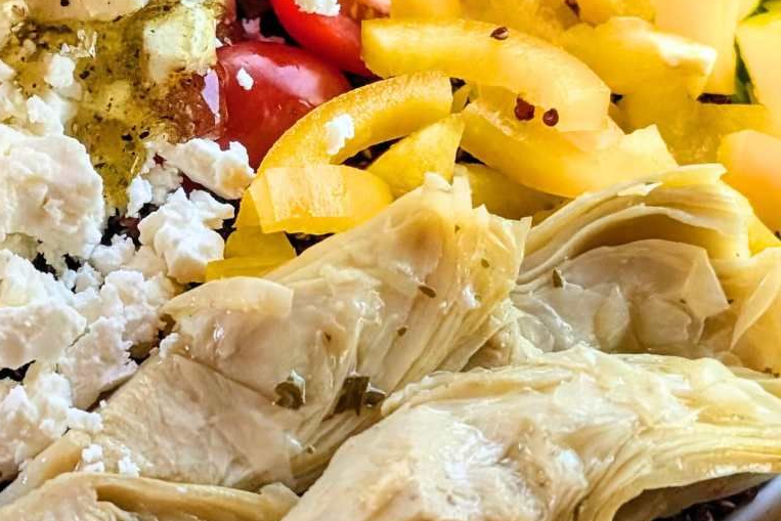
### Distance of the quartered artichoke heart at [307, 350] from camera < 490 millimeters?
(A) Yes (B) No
A

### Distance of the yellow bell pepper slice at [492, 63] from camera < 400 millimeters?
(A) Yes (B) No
A

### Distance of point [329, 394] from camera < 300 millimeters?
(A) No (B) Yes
B

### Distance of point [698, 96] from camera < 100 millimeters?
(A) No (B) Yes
A

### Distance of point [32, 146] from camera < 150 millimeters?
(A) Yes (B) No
B

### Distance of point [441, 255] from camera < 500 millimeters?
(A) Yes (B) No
A

